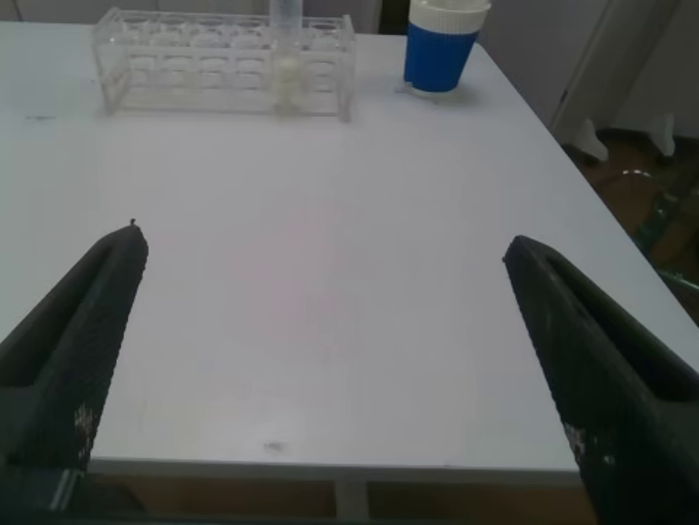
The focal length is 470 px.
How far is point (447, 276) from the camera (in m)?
0.317
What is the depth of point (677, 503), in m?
0.066
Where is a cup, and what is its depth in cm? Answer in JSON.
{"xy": [446, 21], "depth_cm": 44.7}
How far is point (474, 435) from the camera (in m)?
0.237
